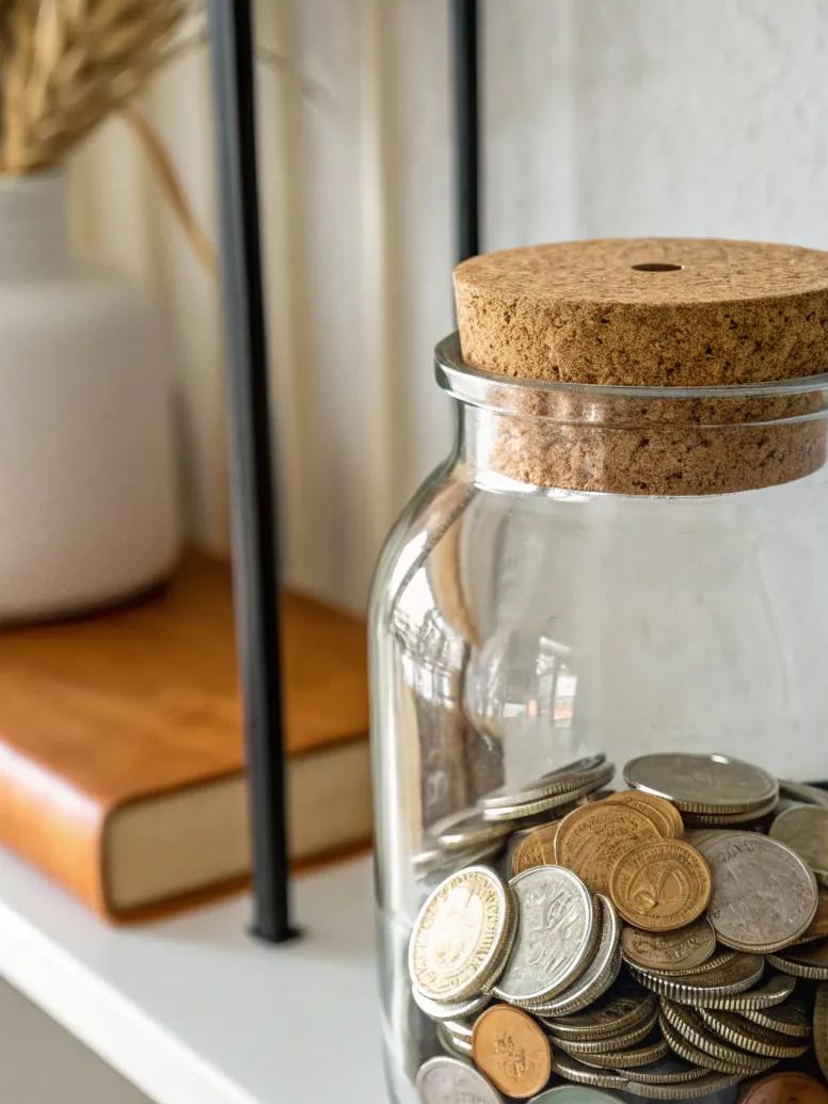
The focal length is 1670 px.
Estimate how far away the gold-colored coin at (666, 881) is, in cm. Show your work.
Edge pixels: (609, 886), (712, 886)
Actual size ≈ 2.1 cm
Size in the image = 712 - 609 = 103 px
Depth = focal length * actual size / size in the image = 1670 * 2.1 / 103 = 34.0 cm
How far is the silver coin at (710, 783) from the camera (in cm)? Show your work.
Edge pixels: (624, 779), (779, 788)
Actual size ≈ 3.4 cm
Size in the image = sqrt((779 - 624)^2 + (788 - 779)^2) = 155 px
Depth = focal length * actual size / size in the image = 1670 * 3.4 / 155 = 36.6 cm
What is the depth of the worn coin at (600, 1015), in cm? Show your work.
Edge pixels: (550, 1035), (656, 996)
Actual size ≈ 2.2 cm
Size in the image = sqrt((656 - 550)^2 + (1035 - 996)^2) = 113 px
Depth = focal length * actual size / size in the image = 1670 * 2.2 / 113 = 32.5 cm
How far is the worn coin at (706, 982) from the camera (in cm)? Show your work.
Edge pixels: (639, 983), (764, 961)
Actual size ≈ 2.5 cm
Size in the image = sqrt((764 - 639)^2 + (983 - 961)^2) = 127 px
Depth = focal length * actual size / size in the image = 1670 * 2.5 / 127 = 32.9 cm
